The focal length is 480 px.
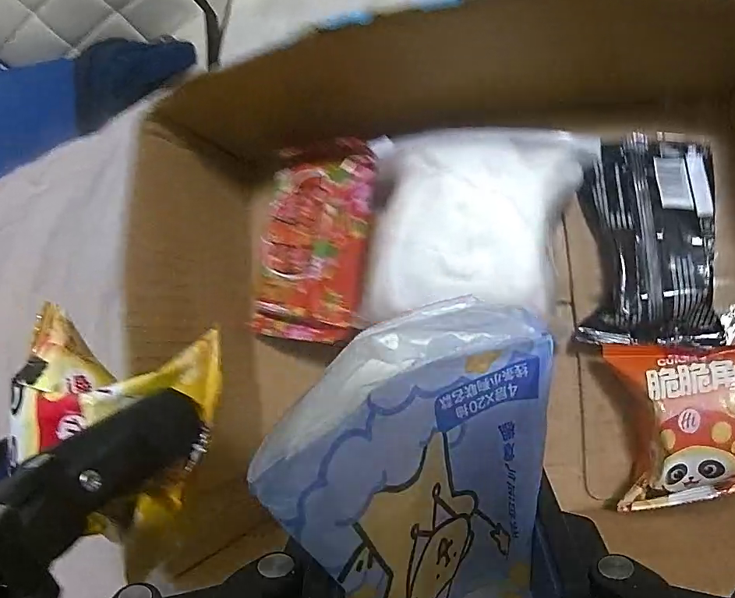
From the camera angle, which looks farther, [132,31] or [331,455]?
[132,31]

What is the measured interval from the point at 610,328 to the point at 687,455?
0.074 metres

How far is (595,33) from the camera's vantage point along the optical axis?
0.583ft

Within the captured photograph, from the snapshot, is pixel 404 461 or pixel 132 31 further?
pixel 132 31

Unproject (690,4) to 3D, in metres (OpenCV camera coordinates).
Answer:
(0.129, -0.133, 0.144)

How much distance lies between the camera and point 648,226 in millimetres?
211

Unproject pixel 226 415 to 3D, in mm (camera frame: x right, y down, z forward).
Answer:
(-83, 65, 267)

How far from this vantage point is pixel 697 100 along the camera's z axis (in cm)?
21.5

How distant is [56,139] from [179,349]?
771mm

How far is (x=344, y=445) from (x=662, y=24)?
21.8 centimetres

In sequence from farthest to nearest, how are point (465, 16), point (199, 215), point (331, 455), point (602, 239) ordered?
point (199, 215)
point (602, 239)
point (465, 16)
point (331, 455)

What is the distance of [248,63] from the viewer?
0.203 m

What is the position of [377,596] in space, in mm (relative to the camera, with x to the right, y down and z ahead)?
(0, 52, 74)

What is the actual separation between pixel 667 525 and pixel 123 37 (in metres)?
1.104

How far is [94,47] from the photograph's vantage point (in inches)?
29.74

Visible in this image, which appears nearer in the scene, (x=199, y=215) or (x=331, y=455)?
(x=331, y=455)

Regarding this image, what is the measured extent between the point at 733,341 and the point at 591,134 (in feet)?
0.461

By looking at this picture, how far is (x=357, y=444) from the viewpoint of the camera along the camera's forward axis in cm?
7.1

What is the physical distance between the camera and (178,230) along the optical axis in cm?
25.0

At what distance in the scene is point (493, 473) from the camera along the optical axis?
7.8 cm

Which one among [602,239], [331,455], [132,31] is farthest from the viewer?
[132,31]

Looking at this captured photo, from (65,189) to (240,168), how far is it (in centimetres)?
23.3

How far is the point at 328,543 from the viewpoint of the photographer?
0.231 feet
